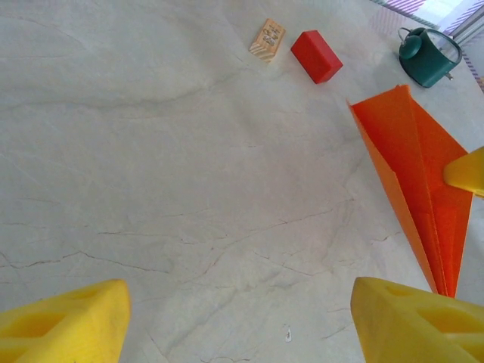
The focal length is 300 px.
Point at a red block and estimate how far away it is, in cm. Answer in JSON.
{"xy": [311, 51], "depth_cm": 36.4}
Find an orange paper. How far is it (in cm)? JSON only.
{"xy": [411, 149], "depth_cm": 22.9}
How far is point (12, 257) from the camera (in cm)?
17.6
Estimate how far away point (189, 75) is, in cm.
29.5
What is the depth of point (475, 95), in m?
0.60
